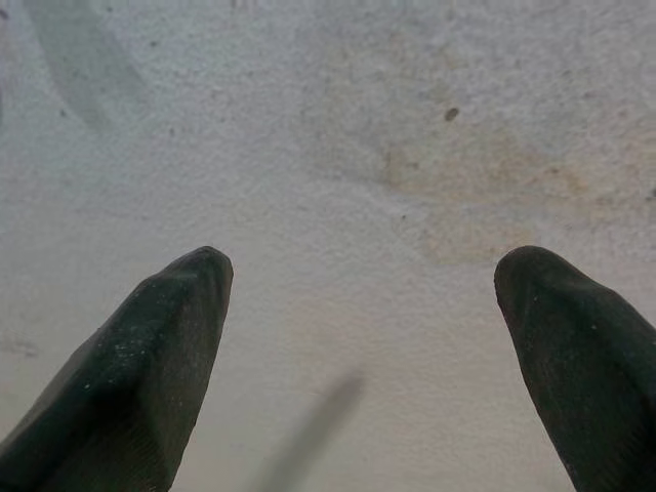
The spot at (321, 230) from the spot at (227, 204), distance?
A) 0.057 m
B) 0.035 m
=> B
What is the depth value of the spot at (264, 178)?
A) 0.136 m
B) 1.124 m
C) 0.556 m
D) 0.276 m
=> A
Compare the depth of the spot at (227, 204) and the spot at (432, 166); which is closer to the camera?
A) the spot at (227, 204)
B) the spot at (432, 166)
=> B
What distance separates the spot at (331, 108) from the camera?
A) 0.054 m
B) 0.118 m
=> B
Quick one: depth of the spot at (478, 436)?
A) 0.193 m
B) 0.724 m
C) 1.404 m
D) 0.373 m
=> A
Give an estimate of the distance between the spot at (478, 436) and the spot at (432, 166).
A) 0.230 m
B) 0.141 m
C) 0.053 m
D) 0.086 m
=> B
